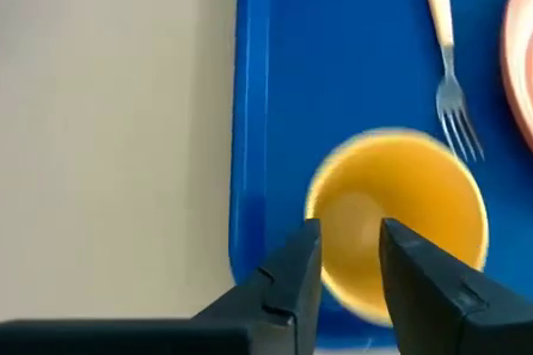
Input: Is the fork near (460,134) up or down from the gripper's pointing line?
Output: Down
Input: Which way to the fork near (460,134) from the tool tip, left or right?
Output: Right
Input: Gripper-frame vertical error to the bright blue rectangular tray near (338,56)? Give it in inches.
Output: Up: 1.4 in
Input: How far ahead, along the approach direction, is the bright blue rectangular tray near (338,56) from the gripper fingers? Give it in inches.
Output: 8.6 in
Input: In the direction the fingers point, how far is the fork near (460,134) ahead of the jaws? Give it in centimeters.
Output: 19.9 cm
